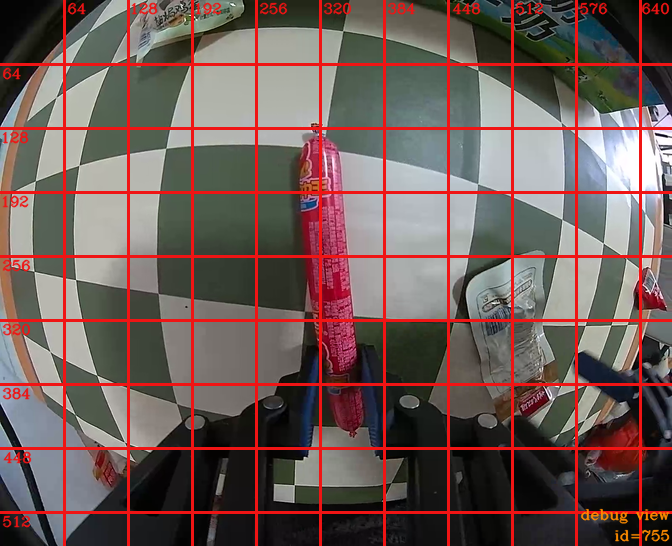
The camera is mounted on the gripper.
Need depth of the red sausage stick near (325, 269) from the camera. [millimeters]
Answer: 93
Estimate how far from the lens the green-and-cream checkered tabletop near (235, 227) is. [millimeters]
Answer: 103
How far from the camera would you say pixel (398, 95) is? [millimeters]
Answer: 93
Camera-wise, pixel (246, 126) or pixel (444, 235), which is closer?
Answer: pixel (246, 126)
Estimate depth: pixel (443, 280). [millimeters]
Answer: 118
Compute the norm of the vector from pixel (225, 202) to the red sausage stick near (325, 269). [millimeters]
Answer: 54
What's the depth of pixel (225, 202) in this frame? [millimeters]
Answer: 100
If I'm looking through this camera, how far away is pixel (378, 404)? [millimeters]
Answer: 72
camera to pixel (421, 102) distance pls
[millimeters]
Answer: 95
